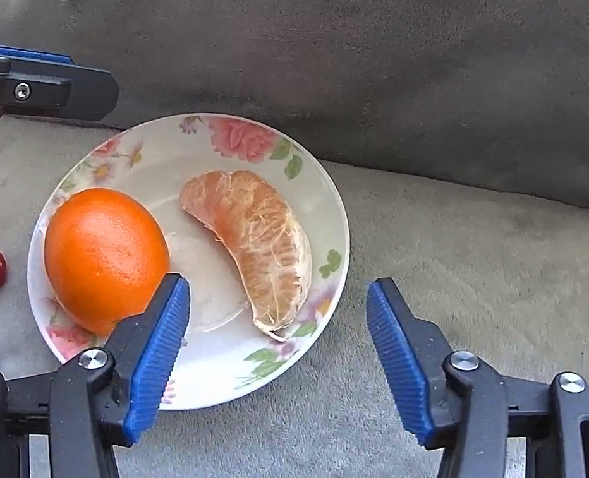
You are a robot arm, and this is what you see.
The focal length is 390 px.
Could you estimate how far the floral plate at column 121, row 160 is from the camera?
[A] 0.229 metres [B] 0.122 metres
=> [A] 0.229 metres
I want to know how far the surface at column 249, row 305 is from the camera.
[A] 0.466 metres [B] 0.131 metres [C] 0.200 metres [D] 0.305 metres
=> [C] 0.200 metres
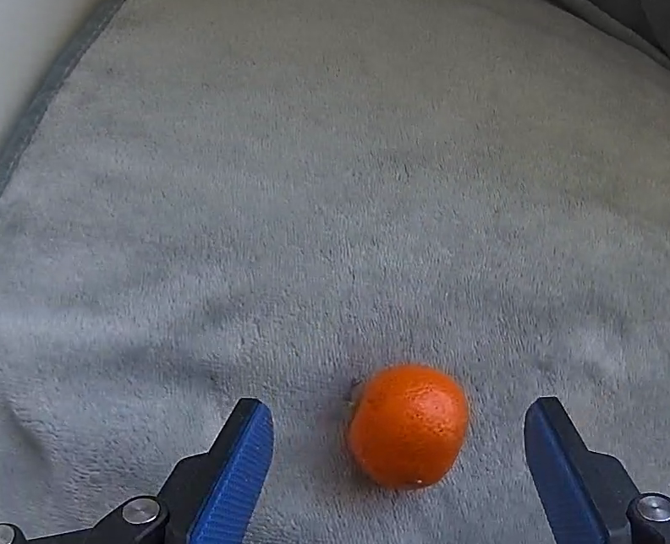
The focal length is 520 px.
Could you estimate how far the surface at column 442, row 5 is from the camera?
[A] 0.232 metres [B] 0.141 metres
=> [A] 0.232 metres
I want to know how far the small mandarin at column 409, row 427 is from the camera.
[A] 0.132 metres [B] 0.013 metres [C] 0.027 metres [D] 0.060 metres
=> [A] 0.132 metres
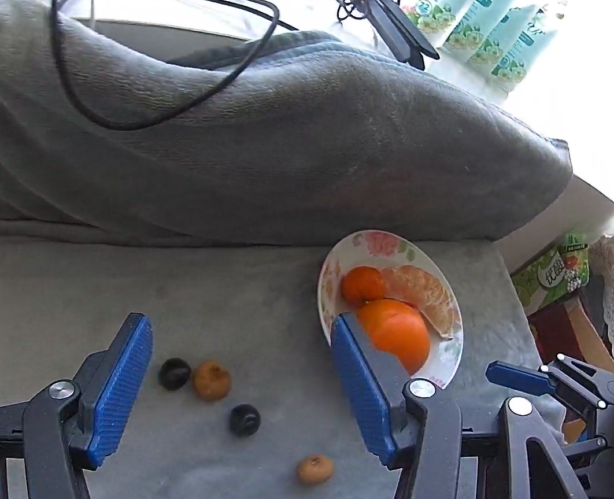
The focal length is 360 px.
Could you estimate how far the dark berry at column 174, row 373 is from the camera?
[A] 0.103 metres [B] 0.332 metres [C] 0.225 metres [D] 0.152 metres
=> [C] 0.225 metres
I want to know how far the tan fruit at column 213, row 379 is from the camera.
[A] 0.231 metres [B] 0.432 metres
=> [A] 0.231 metres
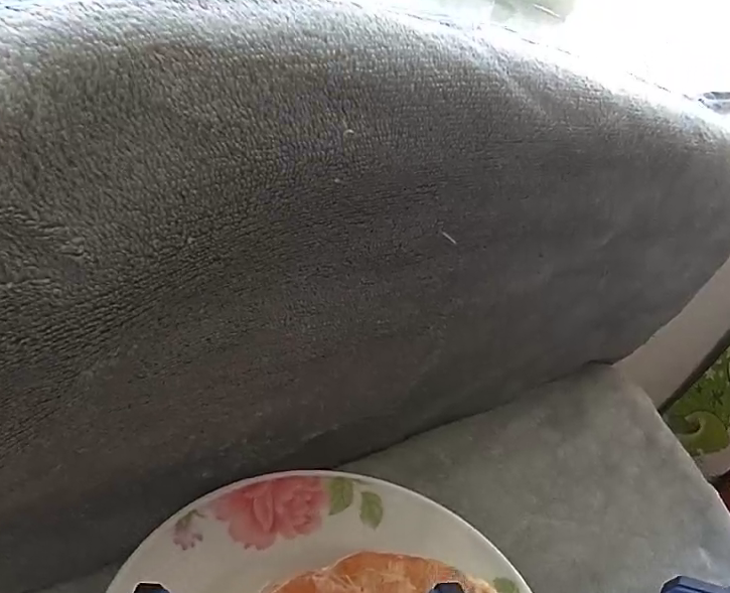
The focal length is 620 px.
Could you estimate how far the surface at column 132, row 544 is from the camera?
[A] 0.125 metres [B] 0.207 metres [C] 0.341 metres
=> [B] 0.207 metres
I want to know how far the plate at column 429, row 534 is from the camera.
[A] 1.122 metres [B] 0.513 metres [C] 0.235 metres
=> [C] 0.235 metres
